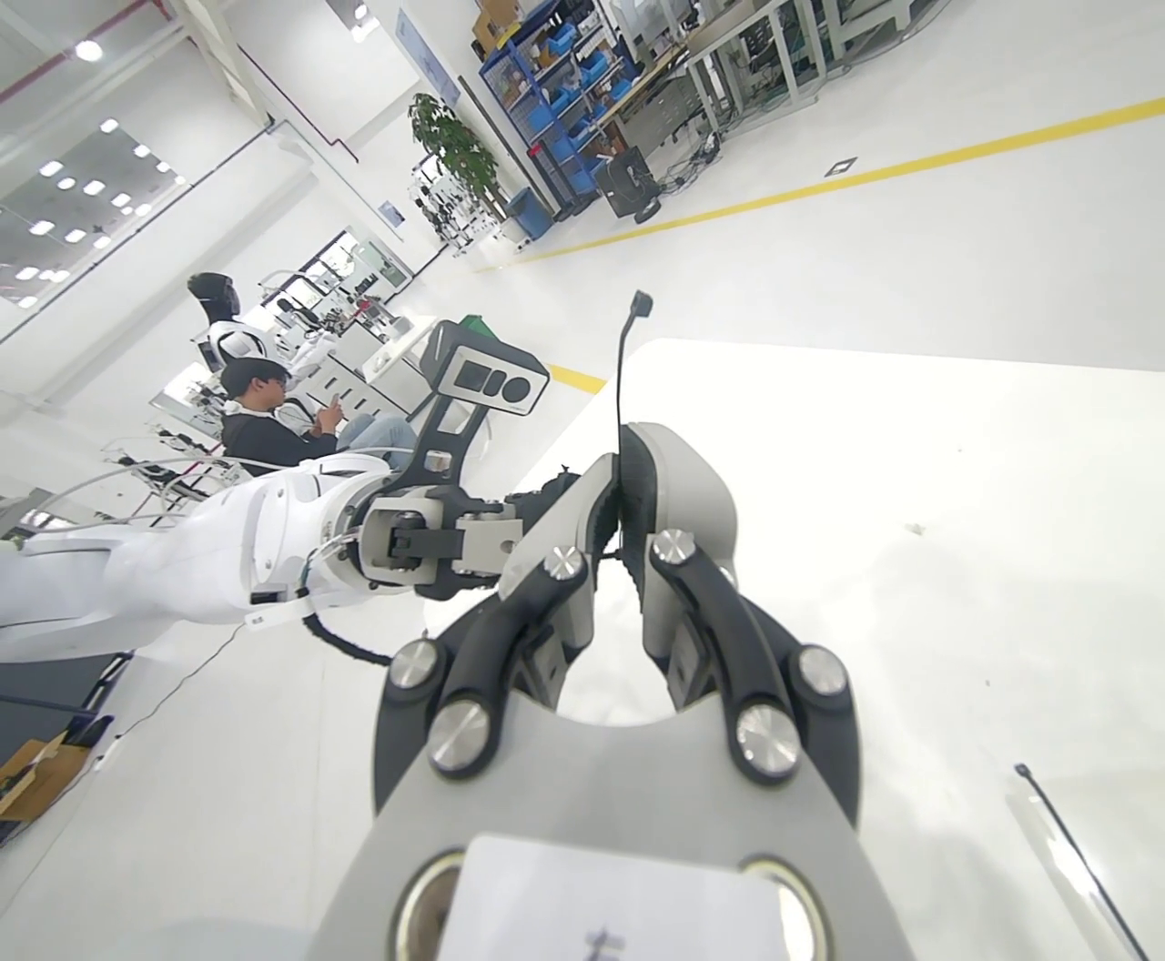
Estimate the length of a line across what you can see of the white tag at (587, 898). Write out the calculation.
Physical span ≈ 3.5 cm
Endpoints: (454, 898), (779, 898)
Apparent span = 779 − 454 = 325 px
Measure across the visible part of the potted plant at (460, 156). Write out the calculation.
Physical span ≈ 45.9 cm
Endpoints: (447, 171), (477, 139)
Apparent span = √((477 − 447)² + (171 − 139)²) = 44 px
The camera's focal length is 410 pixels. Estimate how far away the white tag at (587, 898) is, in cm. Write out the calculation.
Distance = focal length × physical span ÷ apparent span = 410 × 3.5 ÷ 325 = 4.4 cm
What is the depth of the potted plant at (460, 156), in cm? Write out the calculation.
Distance = focal length × physical span ÷ apparent span = 410 × 45.9 ÷ 44 = 427.7 cm
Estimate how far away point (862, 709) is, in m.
0.266
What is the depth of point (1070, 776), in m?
0.205
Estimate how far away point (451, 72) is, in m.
3.797
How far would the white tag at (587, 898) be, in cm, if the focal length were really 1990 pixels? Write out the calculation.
Distance = focal length × physical span ÷ apparent span = 1990 × 3.5 ÷ 325 = 21.4 cm
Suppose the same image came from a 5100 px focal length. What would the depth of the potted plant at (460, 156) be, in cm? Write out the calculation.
Distance = focal length × physical span ÷ apparent span = 5100 × 45.9 ÷ 44 = 5320.2 cm
